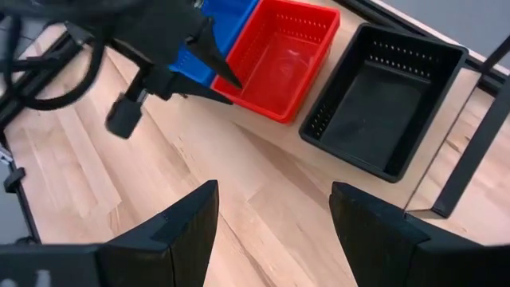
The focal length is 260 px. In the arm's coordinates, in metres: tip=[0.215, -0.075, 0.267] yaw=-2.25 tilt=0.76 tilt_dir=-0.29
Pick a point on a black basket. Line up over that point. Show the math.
Black basket: at (382, 95)
Going straight down, the gripper lands at: (330, 221)
Offset right in the picture: about 0.083 m
Offset up in the picture: about 0.150 m
Picture right, in the arm's axes = (cos(yaw), sin(yaw)) = (cos(-2.25), sin(-2.25)) = (-0.628, -0.778)
Picture up, in the arm's axes = (-sin(yaw), cos(yaw)) = (0.778, -0.628)
Move = offset right * picture right + offset up * picture up = 0.083 * (-0.628, -0.778) + 0.150 * (0.778, -0.628) = (0.065, -0.159) m
Target = tip + move = (0.215, -0.075) + (0.065, -0.159) = (0.280, -0.234) m
Length of the move = sqrt(0.065^2 + (-0.159)^2) = 0.172 m
Lined up to begin with (within 0.02 m)? 0.172 >= 0.02, so no
